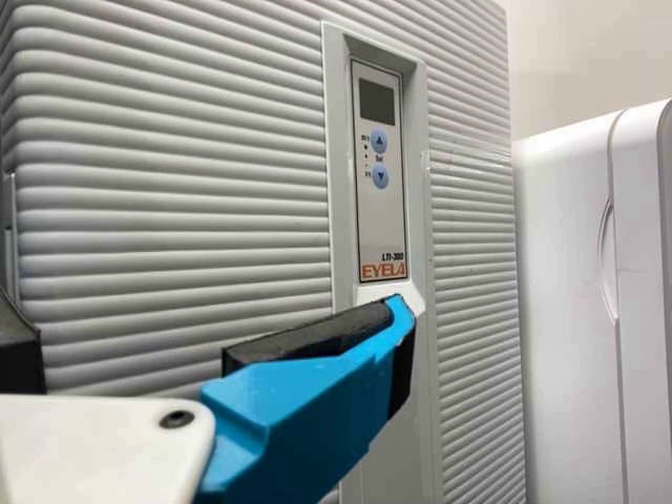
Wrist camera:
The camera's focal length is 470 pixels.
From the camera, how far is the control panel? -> Roughly 9.7 inches
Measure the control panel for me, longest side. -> Roughly 4.4 inches
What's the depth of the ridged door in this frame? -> Roughly 6.8 inches
